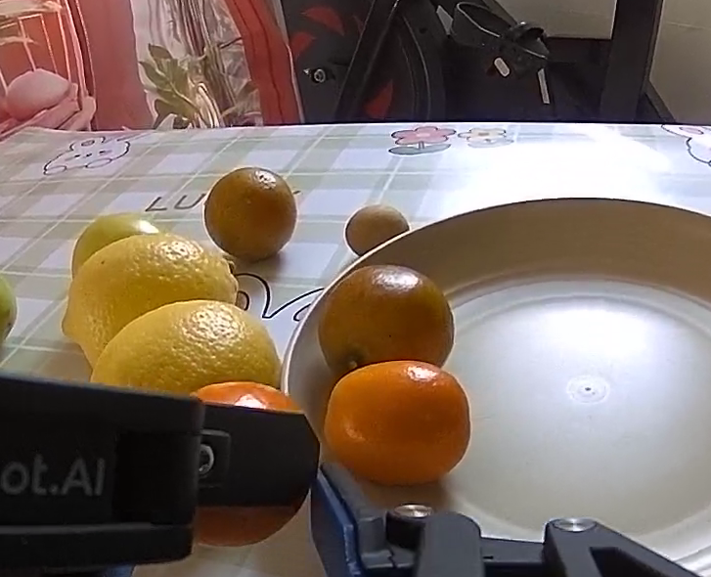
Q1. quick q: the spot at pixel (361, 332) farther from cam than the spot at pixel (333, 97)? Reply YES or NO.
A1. NO.

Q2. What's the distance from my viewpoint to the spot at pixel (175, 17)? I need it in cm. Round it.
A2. 101

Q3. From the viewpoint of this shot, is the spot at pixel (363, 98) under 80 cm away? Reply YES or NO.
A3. NO.

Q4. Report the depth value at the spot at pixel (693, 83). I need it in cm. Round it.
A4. 120

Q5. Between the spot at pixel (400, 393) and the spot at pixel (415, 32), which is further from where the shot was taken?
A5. spot at pixel (415, 32)

